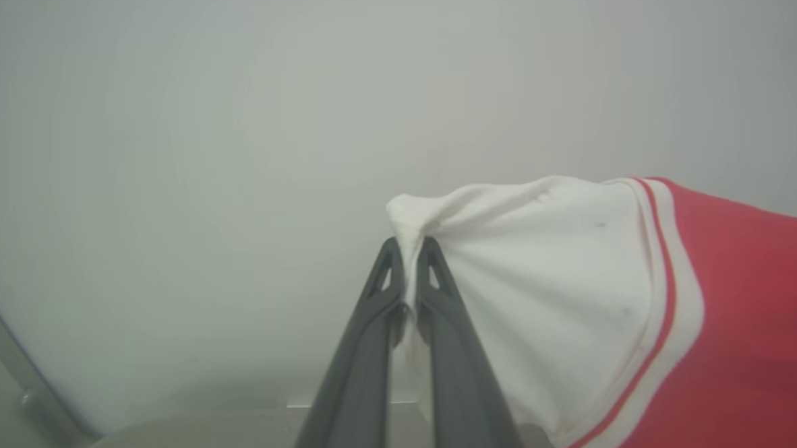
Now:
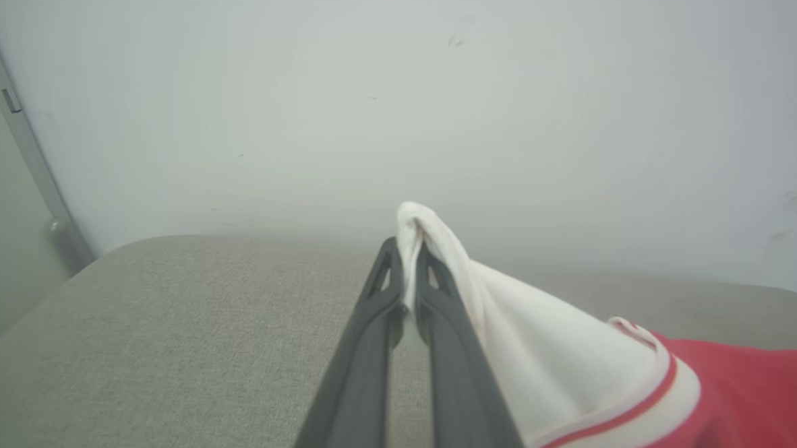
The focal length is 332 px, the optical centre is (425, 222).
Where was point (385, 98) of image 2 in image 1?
[382, 232]
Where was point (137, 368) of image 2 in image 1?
out of view
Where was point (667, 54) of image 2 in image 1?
[693, 161]
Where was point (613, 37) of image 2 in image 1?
[630, 151]
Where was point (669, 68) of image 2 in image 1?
[698, 174]
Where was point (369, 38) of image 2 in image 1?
[360, 177]
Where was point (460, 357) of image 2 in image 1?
on the gripper
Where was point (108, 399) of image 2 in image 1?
out of view
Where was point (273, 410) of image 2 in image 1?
out of view
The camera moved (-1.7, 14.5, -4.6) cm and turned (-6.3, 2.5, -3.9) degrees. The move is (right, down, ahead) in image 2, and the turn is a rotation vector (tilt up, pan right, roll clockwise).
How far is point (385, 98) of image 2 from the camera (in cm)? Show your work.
Match in image 1: (382, 232)
Lens distortion: small
Without the rotation = (382, 232) rotated by (6.3, -2.5, 3.9) degrees = (368, 192)
Shift in y = 192 - 98 = 94 px
Pixels from centre = 192 - 222 = -30 px
Depth = (focal length × move down - pixels from centre × move ahead) / shift = (332 × 14.5 - (-30) × (-4.6)) / 94 = (4814 - 138) / 94 = 4676 / 94 = 49.7 cm
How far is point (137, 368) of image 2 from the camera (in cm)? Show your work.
Match in image 1: out of view, so can't triangulate
Depth ≈ 25.2 cm
